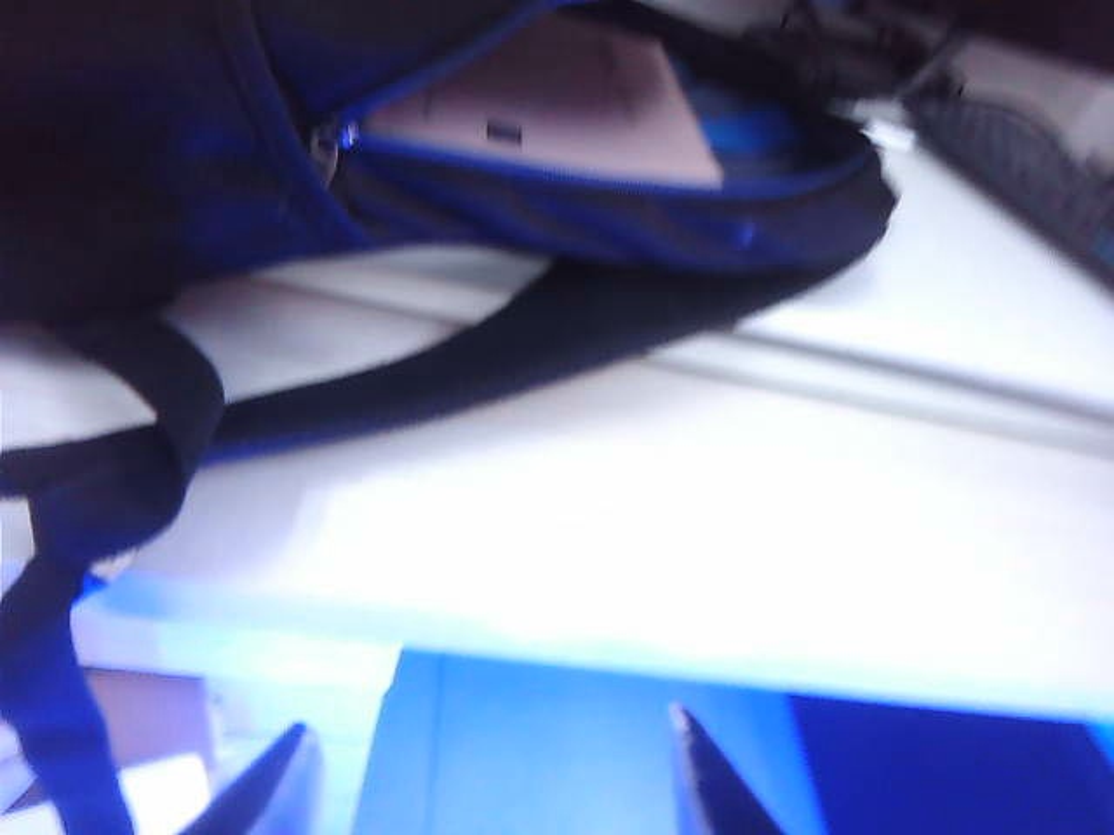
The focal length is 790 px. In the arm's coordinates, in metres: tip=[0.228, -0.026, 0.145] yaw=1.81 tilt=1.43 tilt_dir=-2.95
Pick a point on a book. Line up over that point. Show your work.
Book: at (549, 105)
Where the gripper would land: below the image
Offset right in the image: about 0.001 m
Offset up in the image: about 0.330 m
Image right, in the arm's axes = (cos(yaw), sin(yaw)) = (cos(1.81), sin(1.81)) = (-0.237, 0.972)
Image up, in the arm's axes = (-sin(yaw), cos(yaw)) = (-0.972, -0.237)
Move = offset right * image right + offset up * image up = 0.001 * (-0.237, 0.972) + 0.330 * (-0.972, -0.237) = (-0.321, -0.077) m
Target = tip + move = (0.228, -0.026) + (-0.321, -0.077) = (-0.093, -0.103) m
Length of the move = sqrt((-0.321)^2 + (-0.077)^2) = 0.330 m
Lined up to begin with (within 0.02 m)? 0.330 >= 0.02, so no
